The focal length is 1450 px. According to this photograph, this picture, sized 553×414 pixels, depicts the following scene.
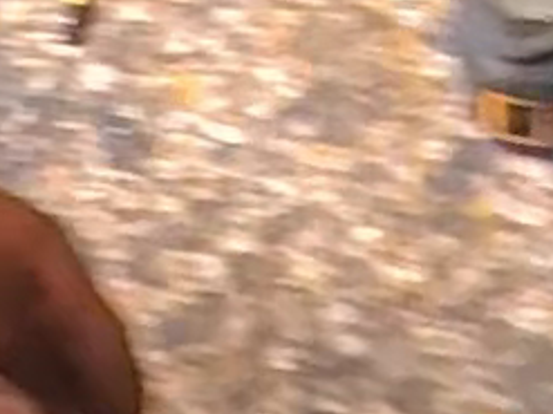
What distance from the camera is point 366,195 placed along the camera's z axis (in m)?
0.631

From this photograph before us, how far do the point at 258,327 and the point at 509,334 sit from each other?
0.103 m

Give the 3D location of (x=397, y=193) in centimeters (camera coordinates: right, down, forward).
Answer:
(5.3, -0.6, 63.2)

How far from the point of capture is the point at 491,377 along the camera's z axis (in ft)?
1.904

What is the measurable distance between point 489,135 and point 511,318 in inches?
3.52

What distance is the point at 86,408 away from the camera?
0.319 m

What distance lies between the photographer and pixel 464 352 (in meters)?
0.587

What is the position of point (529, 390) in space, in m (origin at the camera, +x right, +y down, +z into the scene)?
(0.101, 0.074, 0.575)

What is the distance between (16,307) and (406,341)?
307 mm

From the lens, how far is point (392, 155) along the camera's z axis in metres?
0.642

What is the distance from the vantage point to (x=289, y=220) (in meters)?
0.629

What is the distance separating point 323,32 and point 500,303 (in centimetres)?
16.7

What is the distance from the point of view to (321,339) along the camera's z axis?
597 mm

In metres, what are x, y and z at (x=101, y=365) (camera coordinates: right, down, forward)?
(-0.037, 0.034, 0.319)

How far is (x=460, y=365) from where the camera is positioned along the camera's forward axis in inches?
23.02

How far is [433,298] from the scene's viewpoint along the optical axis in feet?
1.972
